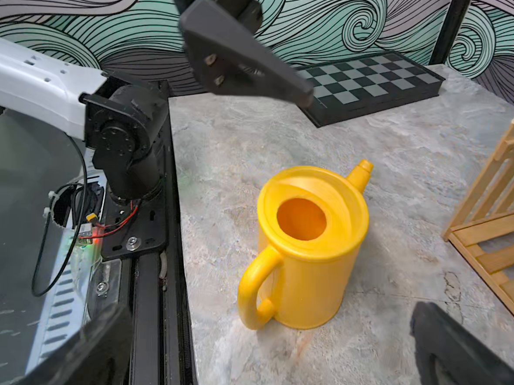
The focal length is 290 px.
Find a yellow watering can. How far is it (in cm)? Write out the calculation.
Pixel: (311, 204)
Edges: (288, 325), (322, 169)
Span in the image = √((322 - 288)² + (325 - 169)²) = 160 px
Real span ≈ 14.2 cm
Depth = focal length · real span / span in the image = 290 · 14.2 / 160 = 25.7 cm
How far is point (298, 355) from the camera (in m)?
0.27
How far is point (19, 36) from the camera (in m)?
0.54
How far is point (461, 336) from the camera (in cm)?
7.6
